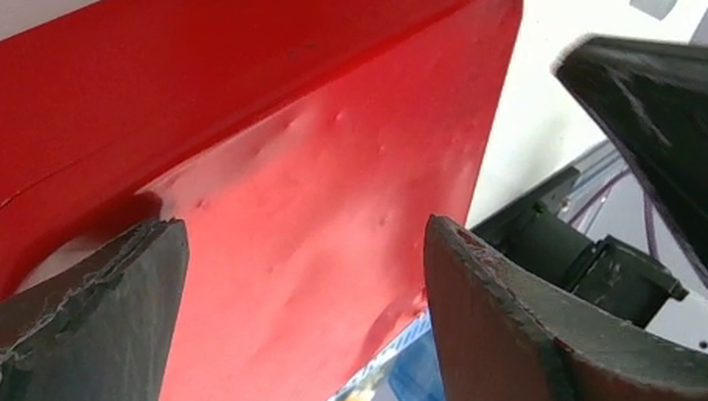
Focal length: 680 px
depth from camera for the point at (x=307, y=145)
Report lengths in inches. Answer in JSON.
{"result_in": 6.7}
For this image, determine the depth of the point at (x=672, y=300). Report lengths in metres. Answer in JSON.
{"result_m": 0.540}
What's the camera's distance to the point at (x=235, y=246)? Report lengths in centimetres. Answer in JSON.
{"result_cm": 17.3}
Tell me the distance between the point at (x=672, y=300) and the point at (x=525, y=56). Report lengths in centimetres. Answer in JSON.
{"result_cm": 24.6}
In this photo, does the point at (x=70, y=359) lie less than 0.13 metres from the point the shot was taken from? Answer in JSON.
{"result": true}
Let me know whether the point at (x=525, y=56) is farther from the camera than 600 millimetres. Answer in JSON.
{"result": false}
